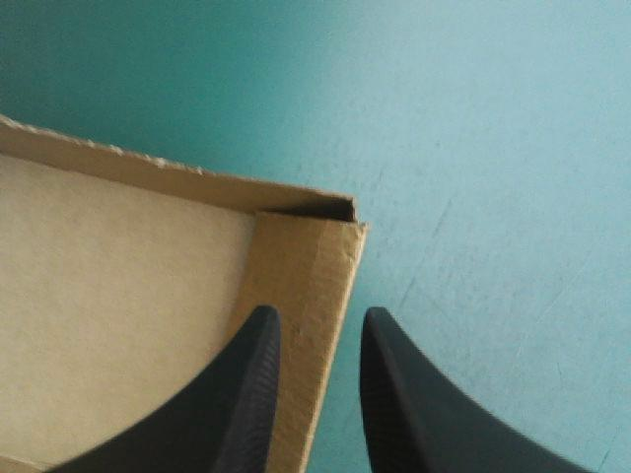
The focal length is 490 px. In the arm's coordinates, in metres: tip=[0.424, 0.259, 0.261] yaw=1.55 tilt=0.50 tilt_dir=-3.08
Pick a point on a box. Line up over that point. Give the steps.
Box: at (139, 258)
Going straight down, the gripper lands at: (326, 306)
Offset right in the image ≈ -0.106 m
Offset up in the image ≈ 0.026 m
Image right, in the arm's axes = (cos(yaw), sin(yaw)) = (cos(1.55), sin(1.55)) = (0.021, 1.000)
Image up, in the arm's axes = (-sin(yaw), cos(yaw)) = (-1.000, 0.021)
Move = offset right · image right + offset up · image up = -0.106 · (0.021, 1.000) + 0.026 · (-1.000, 0.021) = (-0.028, -0.105) m
Target = tip + move = (0.424, 0.259) + (-0.028, -0.105) = (0.396, 0.154) m
Length of the move = √((-0.028)² + (-0.105)²) = 0.109 m
Lined up to begin with (within 0.02 m)? 0.109 ≥ 0.02, so no
